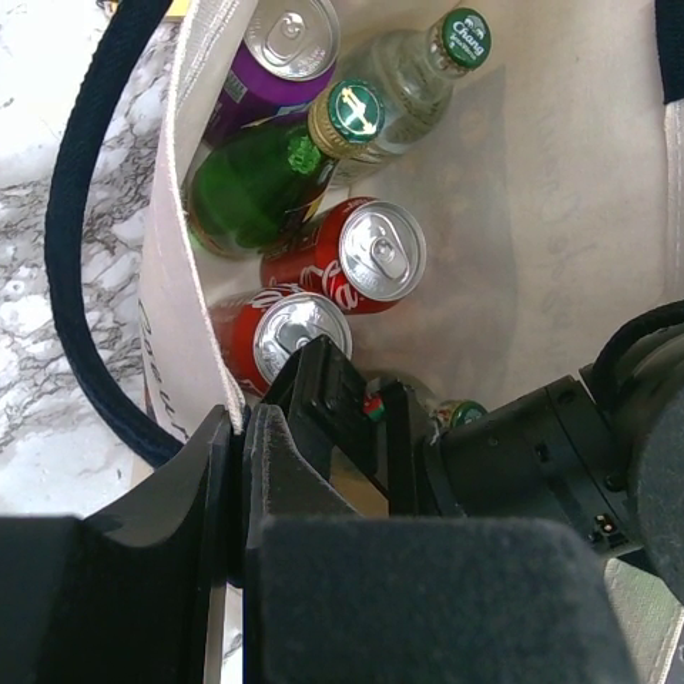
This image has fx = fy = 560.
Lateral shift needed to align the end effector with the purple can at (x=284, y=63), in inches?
0.6 inches right
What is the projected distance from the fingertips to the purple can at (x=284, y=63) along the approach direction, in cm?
21.1 centimetres
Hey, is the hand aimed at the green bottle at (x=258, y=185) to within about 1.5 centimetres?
no
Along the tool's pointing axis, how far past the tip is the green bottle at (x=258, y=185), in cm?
15.4 centimetres
